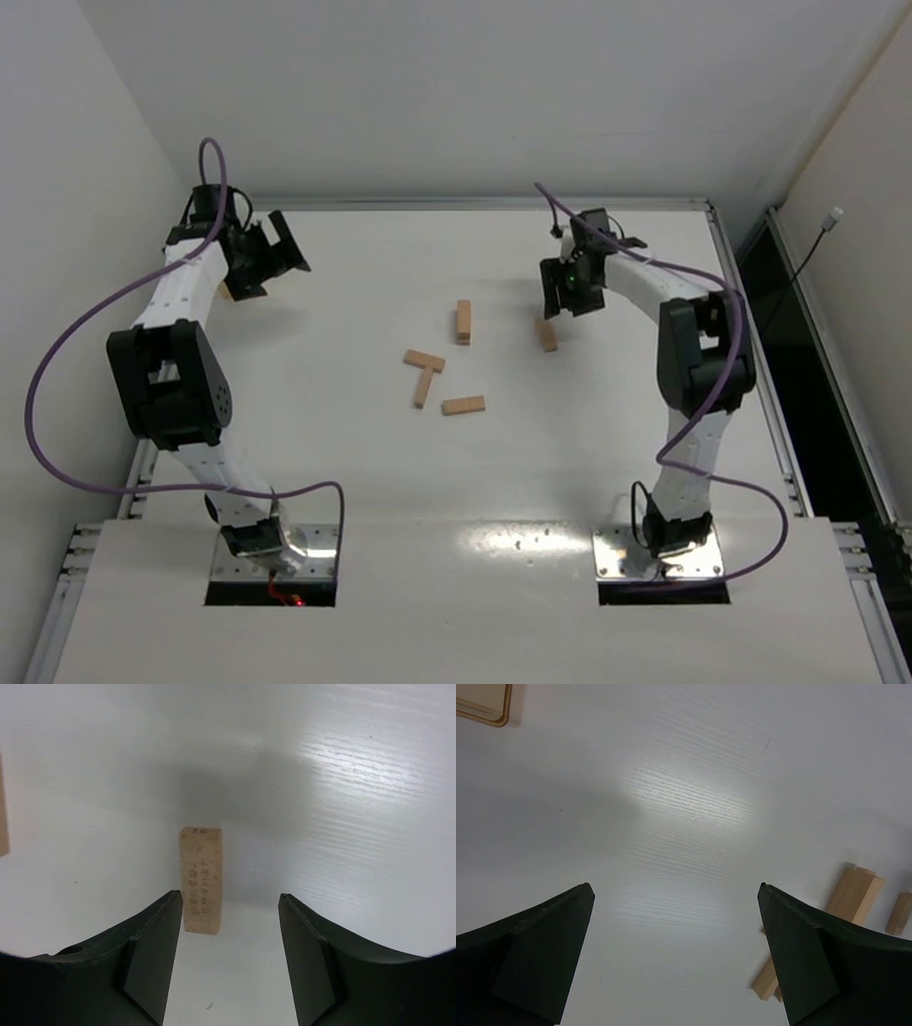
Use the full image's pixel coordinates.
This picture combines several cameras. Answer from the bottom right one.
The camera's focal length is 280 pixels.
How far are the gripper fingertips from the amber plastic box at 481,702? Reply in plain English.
Around 19.6 cm, I'd say.
